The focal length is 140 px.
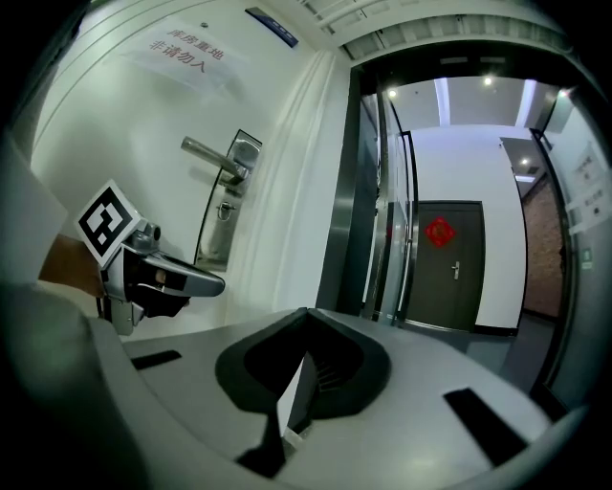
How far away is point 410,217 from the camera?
1071mm

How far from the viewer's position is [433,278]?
6.857ft

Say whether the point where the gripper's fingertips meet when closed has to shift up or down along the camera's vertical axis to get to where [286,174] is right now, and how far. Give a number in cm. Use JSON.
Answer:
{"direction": "up", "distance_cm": 22.2}

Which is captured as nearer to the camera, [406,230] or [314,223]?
[314,223]

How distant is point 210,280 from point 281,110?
49.9 cm

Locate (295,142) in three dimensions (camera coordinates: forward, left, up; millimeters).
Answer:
(358, 34, 278)

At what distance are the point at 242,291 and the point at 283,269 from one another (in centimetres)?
10.7

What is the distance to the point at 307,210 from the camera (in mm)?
416

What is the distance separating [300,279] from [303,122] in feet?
1.576

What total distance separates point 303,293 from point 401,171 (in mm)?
991

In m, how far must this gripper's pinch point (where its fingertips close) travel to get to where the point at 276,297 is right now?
0.247

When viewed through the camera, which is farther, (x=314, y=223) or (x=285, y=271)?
(x=314, y=223)

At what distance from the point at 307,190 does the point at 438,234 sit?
3.006 m

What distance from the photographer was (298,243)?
0.393 metres

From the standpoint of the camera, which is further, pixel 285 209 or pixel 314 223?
pixel 314 223

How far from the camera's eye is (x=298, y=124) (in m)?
0.362

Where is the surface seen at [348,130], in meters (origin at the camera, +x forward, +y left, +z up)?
(0.564, -0.189, 0.516)

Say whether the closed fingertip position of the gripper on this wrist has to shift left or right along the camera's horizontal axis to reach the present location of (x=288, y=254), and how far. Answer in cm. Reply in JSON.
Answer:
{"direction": "left", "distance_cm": 4.2}

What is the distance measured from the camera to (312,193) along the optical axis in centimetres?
42.7

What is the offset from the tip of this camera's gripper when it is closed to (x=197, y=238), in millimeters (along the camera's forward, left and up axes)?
(137, 210, 58)

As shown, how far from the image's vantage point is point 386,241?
435mm

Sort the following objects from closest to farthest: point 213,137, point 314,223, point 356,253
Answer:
point 213,137 → point 314,223 → point 356,253

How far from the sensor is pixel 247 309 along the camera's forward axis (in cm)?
29.0

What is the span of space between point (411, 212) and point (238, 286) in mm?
1348

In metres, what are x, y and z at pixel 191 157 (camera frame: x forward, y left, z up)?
(0.216, 0.230, 0.167)

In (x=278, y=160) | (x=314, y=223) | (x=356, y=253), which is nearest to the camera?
(x=278, y=160)

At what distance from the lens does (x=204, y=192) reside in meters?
0.246
